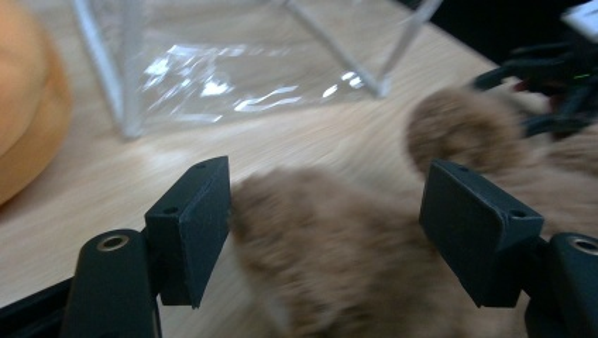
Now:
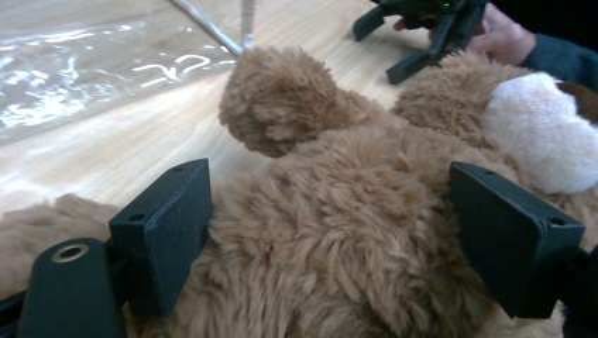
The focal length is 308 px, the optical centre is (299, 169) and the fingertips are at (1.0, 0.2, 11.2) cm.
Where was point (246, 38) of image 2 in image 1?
[385, 76]
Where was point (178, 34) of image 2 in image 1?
[321, 63]
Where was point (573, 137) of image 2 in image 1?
out of view
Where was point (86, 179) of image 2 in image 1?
[254, 167]
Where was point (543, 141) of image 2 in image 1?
out of view
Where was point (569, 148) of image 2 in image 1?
out of view
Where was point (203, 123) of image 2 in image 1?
[344, 140]
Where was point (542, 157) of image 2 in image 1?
out of view
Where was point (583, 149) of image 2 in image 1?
out of view
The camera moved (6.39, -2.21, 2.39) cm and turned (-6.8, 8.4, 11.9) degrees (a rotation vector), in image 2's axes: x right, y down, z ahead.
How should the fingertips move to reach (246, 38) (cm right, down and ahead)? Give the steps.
Match in image 1: (385, 76)
Lens distortion: small
With the camera's turn undone = (385, 76) rotated by (6.8, -8.4, -11.9) degrees = (316, 26)
Disparity in x = 316 - 246 = 70 px
Pixels from centre = 316 - 299 = 17 px
Depth = (focal length × move right - pixels from centre × move ahead) / disparity = (308 × 6.39 - 17 × 2.39) / 70 = (1968.12 - 40.63) / 70 = 1927.49 / 70 = 27.5 cm
Right of the camera = (x - centre x) × depth / focal length = (246 - 299) × 27.5 / 308 = -4.7 cm
Down from the camera = (y - centre y) × depth / focal length = (38 - 169) × 27.5 / 308 = -11.7 cm
Offset = (right, down, depth) - fingertips = (-4.7, -11.7, 27.5) - (1.0, 0.2, 11.2) = (-5.7, -11.9, 16.3) cm
If I closed now, would that point be between the fingertips? no
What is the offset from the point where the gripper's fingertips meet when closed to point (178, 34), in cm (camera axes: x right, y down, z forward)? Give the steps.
Match in image 1: (321, 63)
Lens distortion: small
With the camera's turn undone = (321, 63) rotated by (6.8, -8.4, -11.9) degrees = (248, 22)
Disparity in x = 248 - 178 = 70 px
Pixels from centre = 248 - 299 = -51 px
Depth = (focal length × move right - pixels from centre × move ahead) / disparity = (308 × 6.39 - (-51) × 2.39) / 70 = (1968.12 - (-121.89)) / 70 = 2090.01 / 70 = 29.9 cm
Right of the camera ≈ -11.8 cm
Down from the camera ≈ -13.3 cm
Offset = (right, down, depth) - fingertips = (-11.8, -13.3, 29.9) - (1.0, 0.2, 11.2) = (-12.8, -13.5, 18.7) cm
If I closed now, would that point be between the fingertips? no
